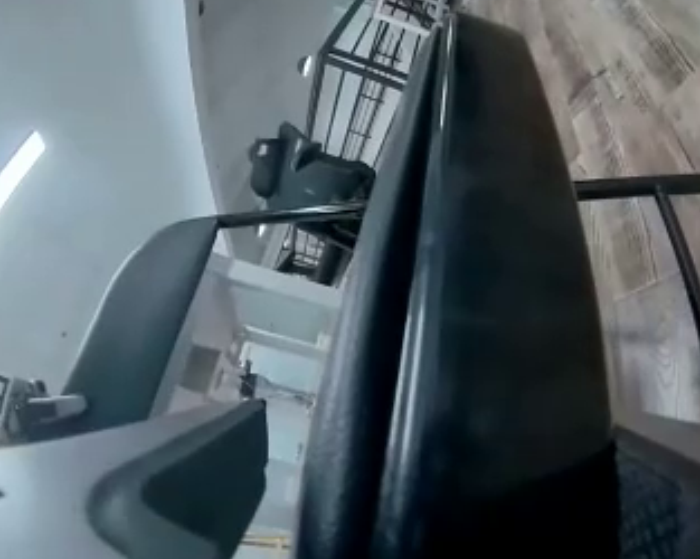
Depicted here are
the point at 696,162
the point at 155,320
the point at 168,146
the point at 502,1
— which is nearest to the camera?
the point at 696,162

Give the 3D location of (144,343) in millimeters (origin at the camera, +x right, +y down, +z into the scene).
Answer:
(-441, 142, 688)

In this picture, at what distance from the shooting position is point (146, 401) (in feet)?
2.127

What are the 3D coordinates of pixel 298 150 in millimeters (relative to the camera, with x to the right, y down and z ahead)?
(-271, -642, 1635)

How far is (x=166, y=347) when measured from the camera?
0.700 meters

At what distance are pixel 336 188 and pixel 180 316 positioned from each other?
3.624 feet

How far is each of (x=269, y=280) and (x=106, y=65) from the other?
12.141 ft

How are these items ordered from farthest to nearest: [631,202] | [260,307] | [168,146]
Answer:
1. [168,146]
2. [260,307]
3. [631,202]

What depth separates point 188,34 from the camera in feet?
7.910

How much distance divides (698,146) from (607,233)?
0.217 metres

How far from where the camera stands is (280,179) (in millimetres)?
1823

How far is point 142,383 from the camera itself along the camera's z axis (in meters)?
0.659

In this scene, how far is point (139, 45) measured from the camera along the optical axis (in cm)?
252.2

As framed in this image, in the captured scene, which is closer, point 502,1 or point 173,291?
point 173,291

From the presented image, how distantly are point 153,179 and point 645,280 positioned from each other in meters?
5.468

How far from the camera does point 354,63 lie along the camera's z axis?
101.17 inches

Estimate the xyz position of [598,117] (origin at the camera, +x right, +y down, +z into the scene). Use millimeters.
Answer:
(521, -338, 547)

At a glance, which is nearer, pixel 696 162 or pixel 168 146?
pixel 696 162

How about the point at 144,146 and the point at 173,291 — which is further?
the point at 144,146

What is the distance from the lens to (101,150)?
12.659ft

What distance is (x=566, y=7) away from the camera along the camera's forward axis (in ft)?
2.314

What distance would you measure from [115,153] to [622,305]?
17.416ft

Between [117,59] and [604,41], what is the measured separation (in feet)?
13.040
